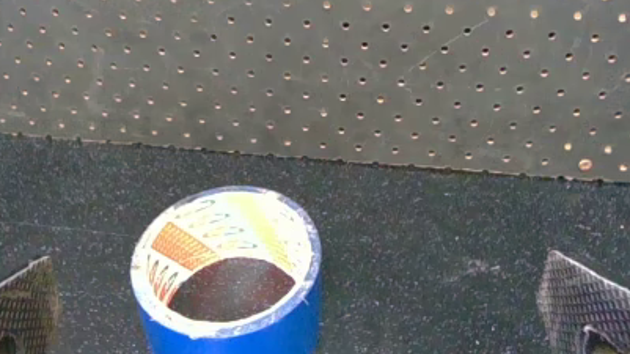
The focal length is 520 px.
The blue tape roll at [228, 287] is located 0.20 meters from the end effector's fingertips.
